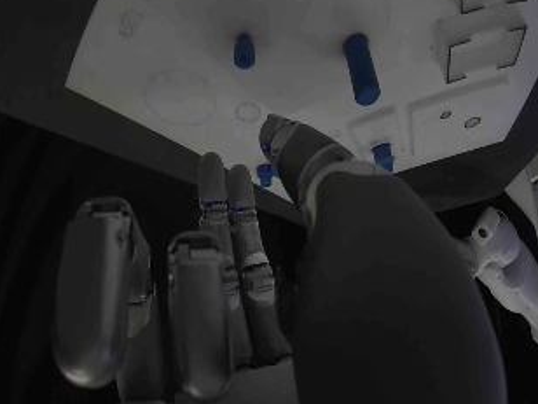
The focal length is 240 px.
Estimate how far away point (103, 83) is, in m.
0.140
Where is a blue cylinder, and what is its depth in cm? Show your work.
Location: (362, 76)
Opposite edges: (353, 36), (370, 104)
Size in the image = sqrt((370 - 353)^2 + (104 - 36)^2) = 70 px
True size ≈ 4.0 cm
Depth = focal length * true size / size in the image = 240 * 4.0 / 70 = 13.7 cm
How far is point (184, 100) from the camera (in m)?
0.182
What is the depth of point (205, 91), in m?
0.179
